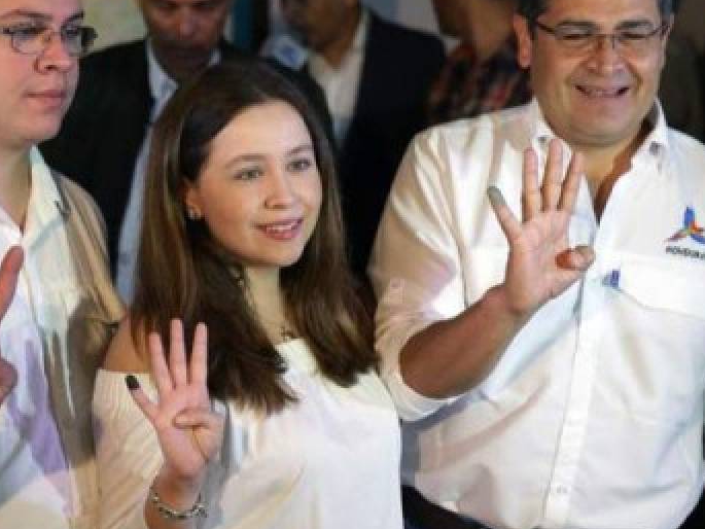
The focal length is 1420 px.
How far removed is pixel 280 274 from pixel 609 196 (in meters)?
0.49

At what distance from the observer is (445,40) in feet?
14.5

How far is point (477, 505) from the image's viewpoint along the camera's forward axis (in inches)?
80.0

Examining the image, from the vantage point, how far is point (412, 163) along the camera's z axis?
2109mm

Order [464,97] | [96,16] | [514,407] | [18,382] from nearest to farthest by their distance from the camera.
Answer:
[18,382] → [514,407] → [464,97] → [96,16]

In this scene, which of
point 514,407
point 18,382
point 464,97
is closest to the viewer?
point 18,382

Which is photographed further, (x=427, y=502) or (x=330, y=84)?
(x=330, y=84)

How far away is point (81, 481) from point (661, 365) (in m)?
0.82

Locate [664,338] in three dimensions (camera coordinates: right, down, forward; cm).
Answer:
(44, 10, 203)

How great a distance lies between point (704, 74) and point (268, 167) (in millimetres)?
2963

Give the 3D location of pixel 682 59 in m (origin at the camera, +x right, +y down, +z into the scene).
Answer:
(0.98, -0.61, 4.30)

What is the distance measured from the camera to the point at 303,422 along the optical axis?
1.79 meters

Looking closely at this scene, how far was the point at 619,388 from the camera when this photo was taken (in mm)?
2021

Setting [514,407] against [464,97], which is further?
[464,97]

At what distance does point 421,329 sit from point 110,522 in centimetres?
50

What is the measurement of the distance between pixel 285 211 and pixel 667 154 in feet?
1.97

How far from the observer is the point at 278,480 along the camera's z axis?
1769mm

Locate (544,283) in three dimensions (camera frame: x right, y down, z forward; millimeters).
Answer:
(241, 24, 1804)

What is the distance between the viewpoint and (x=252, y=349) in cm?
183

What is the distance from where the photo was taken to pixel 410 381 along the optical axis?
6.29 ft

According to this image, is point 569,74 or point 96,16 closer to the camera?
point 569,74

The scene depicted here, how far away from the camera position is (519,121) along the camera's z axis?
2.11 meters

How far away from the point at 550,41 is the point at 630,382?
49 centimetres
